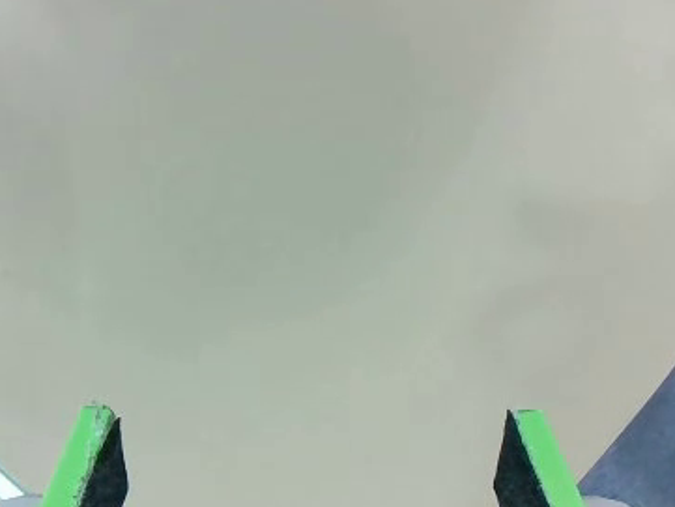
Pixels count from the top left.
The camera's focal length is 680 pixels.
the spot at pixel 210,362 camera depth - 43.5 cm.
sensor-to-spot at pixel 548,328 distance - 43.2 cm.
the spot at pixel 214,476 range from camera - 44.1 cm.
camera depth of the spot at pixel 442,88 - 42.2 cm.
